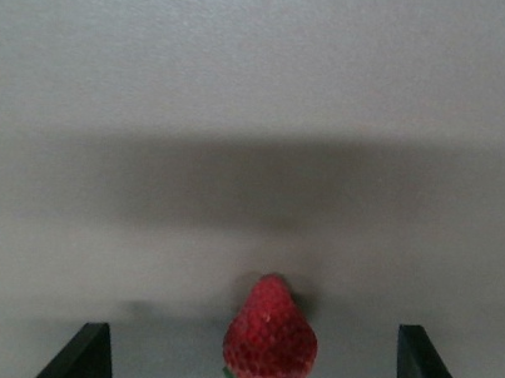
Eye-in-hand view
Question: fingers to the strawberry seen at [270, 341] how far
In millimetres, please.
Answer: 12 millimetres

